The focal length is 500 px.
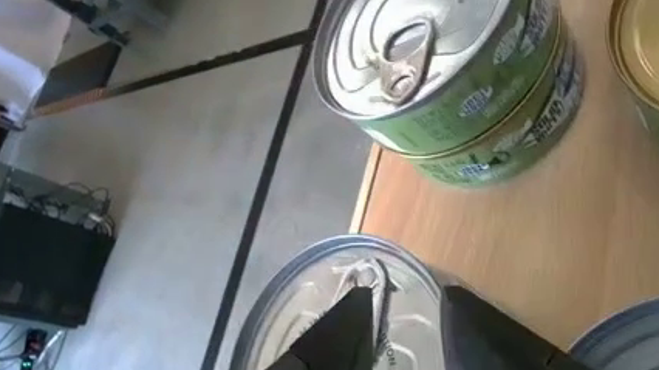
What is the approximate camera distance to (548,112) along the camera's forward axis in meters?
0.175

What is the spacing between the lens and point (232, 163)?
2115 mm

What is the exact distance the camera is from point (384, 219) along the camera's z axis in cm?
22.7

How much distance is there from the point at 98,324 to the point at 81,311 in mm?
143

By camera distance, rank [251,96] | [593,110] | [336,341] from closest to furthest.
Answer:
[336,341]
[593,110]
[251,96]

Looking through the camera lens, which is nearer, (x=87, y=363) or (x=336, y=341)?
(x=336, y=341)

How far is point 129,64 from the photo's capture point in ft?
11.236

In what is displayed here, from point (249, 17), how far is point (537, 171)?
2.537 m

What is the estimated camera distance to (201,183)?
7.268ft

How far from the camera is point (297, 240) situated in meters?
1.658

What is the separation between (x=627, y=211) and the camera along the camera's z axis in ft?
0.518

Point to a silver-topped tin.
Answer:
[285,327]

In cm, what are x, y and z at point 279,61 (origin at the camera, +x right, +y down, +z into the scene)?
(-20.8, -51.9, 219.2)

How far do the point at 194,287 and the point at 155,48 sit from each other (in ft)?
6.061

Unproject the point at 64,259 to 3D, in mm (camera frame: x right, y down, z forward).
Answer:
(-1240, 353, 2416)

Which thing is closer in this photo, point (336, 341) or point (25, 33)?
point (336, 341)

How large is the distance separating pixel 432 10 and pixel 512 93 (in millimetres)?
37

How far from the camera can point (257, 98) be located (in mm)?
2193
